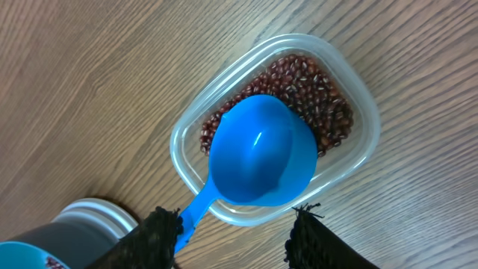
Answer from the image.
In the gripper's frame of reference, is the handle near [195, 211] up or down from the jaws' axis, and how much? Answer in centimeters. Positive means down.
+7.6
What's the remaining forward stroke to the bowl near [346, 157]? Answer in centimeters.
8.7
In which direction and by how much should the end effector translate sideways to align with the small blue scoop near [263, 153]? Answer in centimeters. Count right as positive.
+2.3
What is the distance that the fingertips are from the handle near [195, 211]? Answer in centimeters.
12.2
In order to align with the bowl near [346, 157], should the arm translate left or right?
right
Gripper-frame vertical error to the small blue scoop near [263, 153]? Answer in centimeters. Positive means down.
+3.9
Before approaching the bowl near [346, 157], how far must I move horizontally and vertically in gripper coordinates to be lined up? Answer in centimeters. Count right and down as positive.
[+8.2, +2.1]
